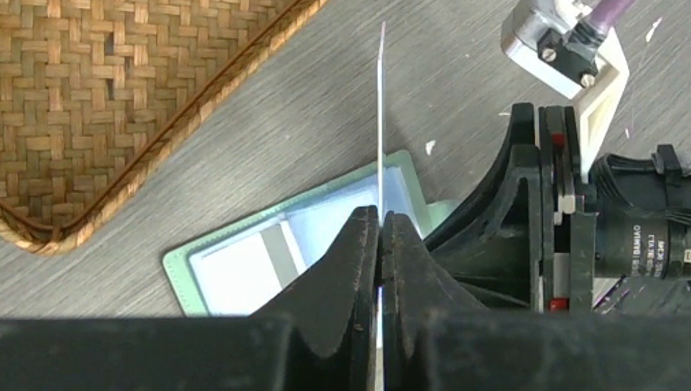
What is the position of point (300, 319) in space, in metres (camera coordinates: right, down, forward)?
(-0.006, 0.016, 0.080)

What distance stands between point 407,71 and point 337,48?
0.164 ft

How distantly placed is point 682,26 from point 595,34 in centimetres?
33.6

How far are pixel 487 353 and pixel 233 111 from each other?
1.035ft

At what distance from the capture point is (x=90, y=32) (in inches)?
11.87

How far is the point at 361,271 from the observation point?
9.9cm

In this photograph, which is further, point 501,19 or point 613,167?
point 501,19

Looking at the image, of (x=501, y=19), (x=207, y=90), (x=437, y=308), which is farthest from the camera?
(x=501, y=19)

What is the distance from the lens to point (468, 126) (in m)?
0.398

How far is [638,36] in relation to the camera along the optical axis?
454mm

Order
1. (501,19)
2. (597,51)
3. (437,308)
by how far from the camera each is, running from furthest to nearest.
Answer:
(501,19) > (597,51) > (437,308)

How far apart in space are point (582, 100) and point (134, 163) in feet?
0.736

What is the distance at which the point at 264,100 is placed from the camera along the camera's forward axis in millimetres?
341

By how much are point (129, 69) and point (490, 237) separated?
202 millimetres

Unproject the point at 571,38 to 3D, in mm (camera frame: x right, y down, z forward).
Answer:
(86, -59, 214)

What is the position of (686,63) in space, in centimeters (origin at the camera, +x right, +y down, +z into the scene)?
(29.3, -11.3, 47.9)

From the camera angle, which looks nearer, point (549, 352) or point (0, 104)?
point (549, 352)

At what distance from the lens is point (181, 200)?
0.330m

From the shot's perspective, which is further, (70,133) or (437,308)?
(70,133)

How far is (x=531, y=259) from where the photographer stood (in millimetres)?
254

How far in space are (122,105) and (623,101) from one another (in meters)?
0.368

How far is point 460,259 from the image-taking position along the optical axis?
28.5 centimetres

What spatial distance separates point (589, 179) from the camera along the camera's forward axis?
247 millimetres
